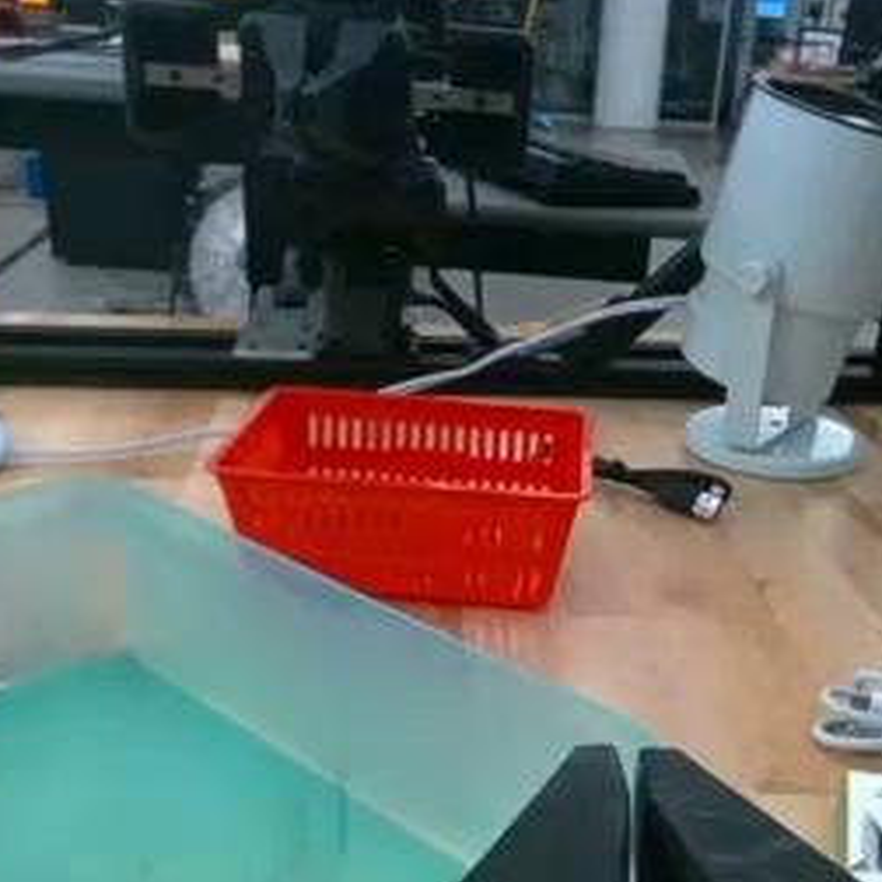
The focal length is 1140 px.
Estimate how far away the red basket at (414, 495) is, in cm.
45.2
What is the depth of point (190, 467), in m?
0.598
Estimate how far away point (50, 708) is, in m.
0.387
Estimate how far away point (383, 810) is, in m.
0.348
